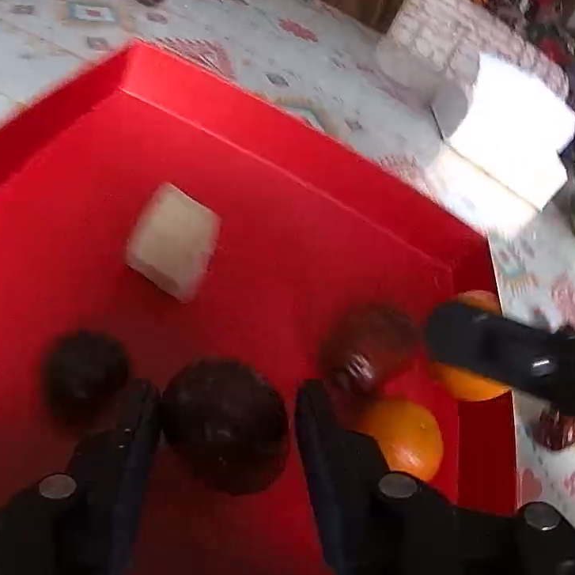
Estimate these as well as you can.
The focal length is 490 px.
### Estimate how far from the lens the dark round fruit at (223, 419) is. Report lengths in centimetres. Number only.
10.9

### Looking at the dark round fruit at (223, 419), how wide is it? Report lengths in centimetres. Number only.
3.6

